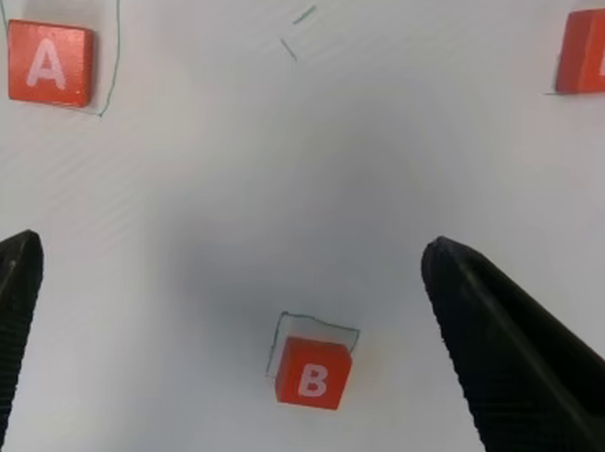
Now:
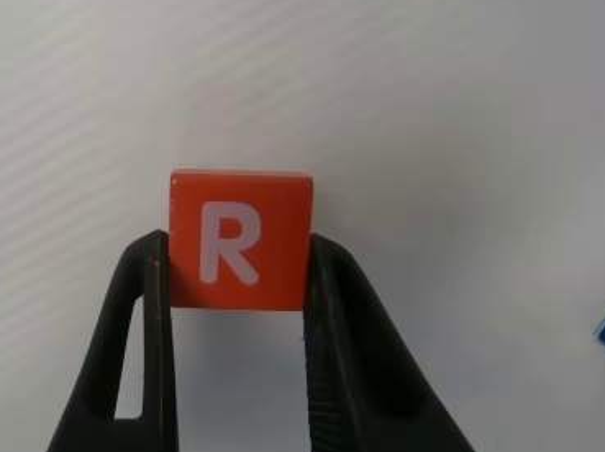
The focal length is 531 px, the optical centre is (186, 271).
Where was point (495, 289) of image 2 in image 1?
out of view
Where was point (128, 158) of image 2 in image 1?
[507, 56]
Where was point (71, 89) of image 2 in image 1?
[473, 11]
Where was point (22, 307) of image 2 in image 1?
[416, 173]
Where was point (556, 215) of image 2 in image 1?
out of view
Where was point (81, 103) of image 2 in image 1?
[479, 20]
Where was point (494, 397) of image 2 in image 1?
out of view
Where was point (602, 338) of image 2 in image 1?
out of view
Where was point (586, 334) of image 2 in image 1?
out of view
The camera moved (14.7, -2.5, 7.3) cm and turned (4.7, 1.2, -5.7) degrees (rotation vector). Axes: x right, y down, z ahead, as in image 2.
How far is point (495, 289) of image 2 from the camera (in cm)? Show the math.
Same point in image 1: out of view, so can't triangulate
Estimated depth ≈ 15.1 cm
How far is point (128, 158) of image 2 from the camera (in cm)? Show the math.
Same point in image 1: (507, 56)
Lens distortion: small
Corrected for the turn = (507, 56) rotated by (-4.7, -1.2, 5.7) degrees = (501, 138)
Shift in x = 501 - 128 = 373 px
Pixels from centre = 501 - 186 = 315 px
Depth = (focal length × move right - pixels from centre × move ahead) / shift = (531 × 14.7 - 315 × 7.3) / 373 = (7805.7 - 2299.5) / 373 = 5506.2 / 373 = 14.8 cm
